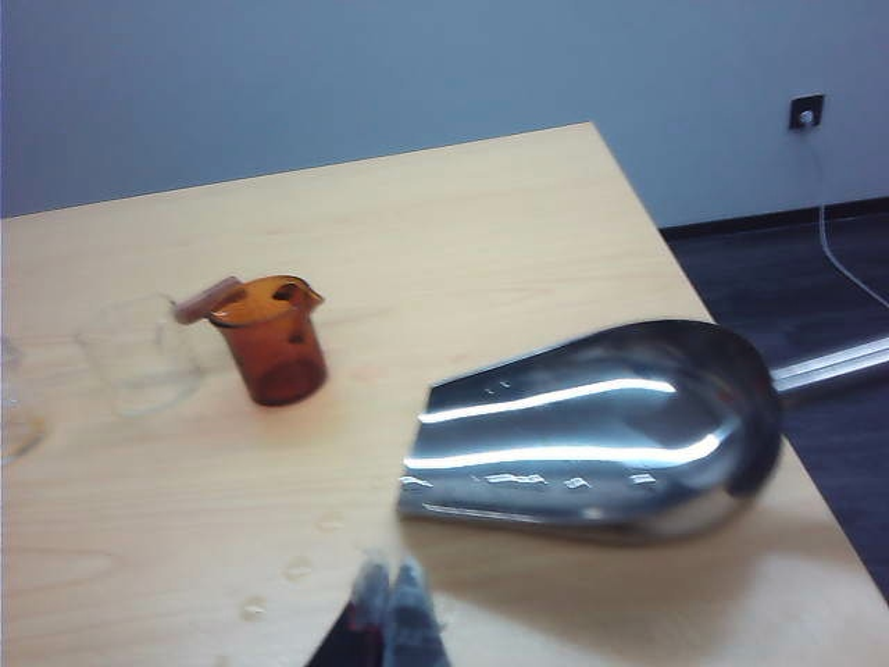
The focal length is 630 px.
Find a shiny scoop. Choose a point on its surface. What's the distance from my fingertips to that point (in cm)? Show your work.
Where the fingertips would meet: pixel (393, 577), depth ~ 9.6 cm
Shiny scoop: pixel (597, 424), depth ~ 29.2 cm
Forward = object depth - fingertip depth = 29.2 - 9.6 = 19.6 cm
Right of the fingertips ~ 7.6 cm
Down from the fingertips ~ 0.6 cm
Total distance = sqrt(forward**2 + right**2 + down**2) = sqrt(19.6**2 + 7.6**2 + 0.6**2) = 21.0 cm
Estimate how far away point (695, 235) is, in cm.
201.8
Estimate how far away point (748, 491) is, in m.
0.228
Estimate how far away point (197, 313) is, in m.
0.420
